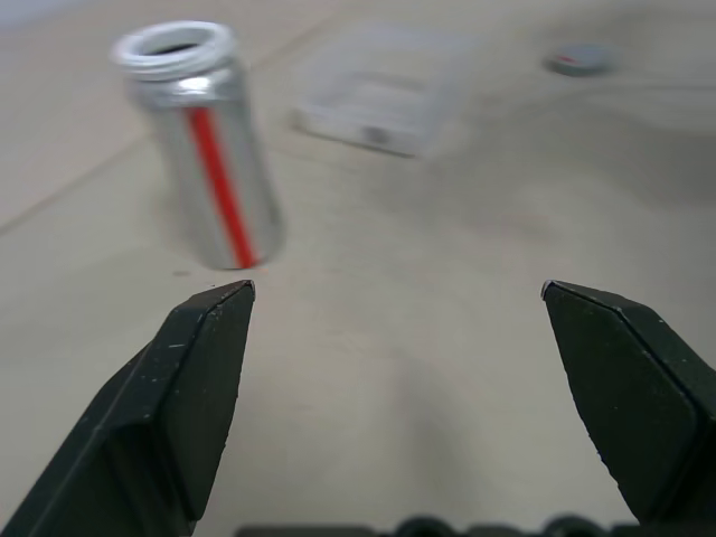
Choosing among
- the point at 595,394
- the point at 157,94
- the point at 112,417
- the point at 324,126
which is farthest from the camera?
the point at 324,126

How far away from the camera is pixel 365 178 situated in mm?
300

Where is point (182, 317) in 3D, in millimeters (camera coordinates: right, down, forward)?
(-29, 8, 74)

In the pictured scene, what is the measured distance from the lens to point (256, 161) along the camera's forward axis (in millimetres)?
222

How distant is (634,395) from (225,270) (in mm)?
221

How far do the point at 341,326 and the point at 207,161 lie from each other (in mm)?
101

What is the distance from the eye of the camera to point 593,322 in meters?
0.083

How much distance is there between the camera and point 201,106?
187mm

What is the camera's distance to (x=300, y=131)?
1.139ft

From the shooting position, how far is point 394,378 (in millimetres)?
196

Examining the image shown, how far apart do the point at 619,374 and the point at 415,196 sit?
22.1cm

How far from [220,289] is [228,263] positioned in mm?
155

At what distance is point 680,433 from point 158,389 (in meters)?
0.073

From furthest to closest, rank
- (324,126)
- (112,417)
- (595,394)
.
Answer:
(324,126)
(595,394)
(112,417)

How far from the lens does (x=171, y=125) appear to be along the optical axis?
0.628ft

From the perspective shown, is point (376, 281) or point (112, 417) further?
point (376, 281)

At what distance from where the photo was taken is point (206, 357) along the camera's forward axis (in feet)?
0.234

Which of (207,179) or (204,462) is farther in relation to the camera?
(207,179)

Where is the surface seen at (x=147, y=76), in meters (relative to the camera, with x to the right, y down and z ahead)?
(-0.086, -0.079, 0.177)

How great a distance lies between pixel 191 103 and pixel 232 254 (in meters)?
0.084

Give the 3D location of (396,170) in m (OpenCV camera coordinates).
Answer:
(0.026, -0.069, 0.305)

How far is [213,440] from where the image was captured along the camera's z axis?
74 millimetres

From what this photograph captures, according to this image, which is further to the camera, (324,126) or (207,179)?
(324,126)
